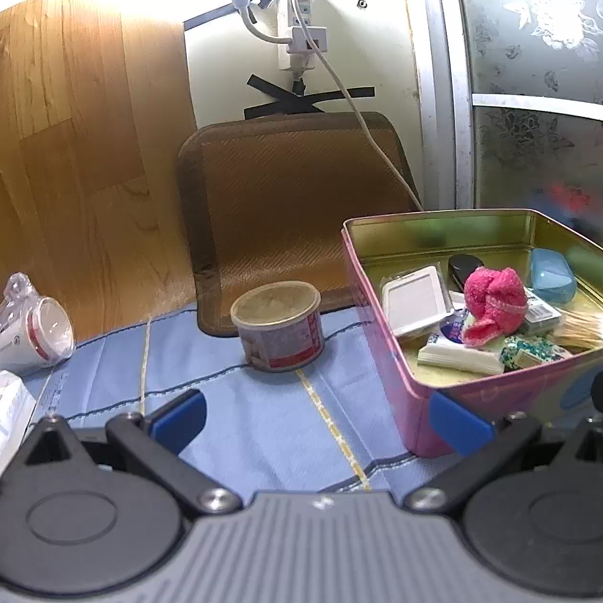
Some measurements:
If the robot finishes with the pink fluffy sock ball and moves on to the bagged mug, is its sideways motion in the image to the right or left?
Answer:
left
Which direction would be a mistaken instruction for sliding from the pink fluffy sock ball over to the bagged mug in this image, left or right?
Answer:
right
